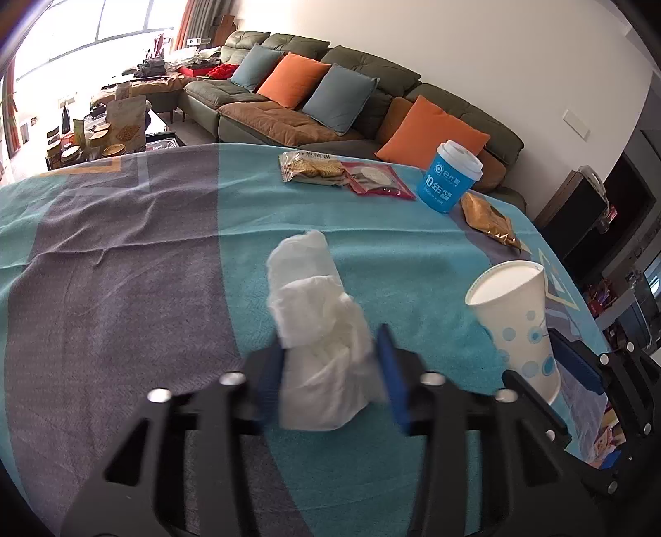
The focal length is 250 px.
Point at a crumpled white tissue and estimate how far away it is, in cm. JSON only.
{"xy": [318, 326], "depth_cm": 10.2}
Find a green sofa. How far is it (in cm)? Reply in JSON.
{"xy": [394, 77], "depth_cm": 115.2}
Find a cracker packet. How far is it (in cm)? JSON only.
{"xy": [312, 167], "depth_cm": 22.2}
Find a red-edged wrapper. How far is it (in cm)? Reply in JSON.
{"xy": [378, 180], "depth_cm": 25.9}
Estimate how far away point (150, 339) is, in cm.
9.7
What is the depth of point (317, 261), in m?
0.125
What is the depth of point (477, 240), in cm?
26.6
